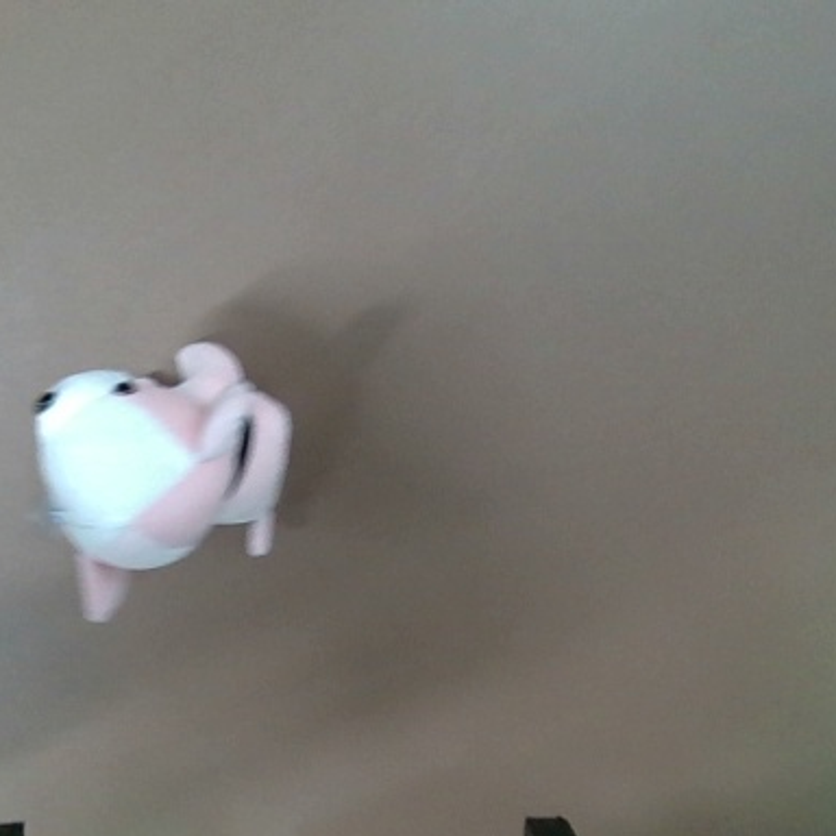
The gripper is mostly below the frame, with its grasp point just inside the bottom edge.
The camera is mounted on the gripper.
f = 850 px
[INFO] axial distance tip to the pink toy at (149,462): 29cm.
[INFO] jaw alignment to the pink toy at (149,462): Left by 8cm / up by 6cm.
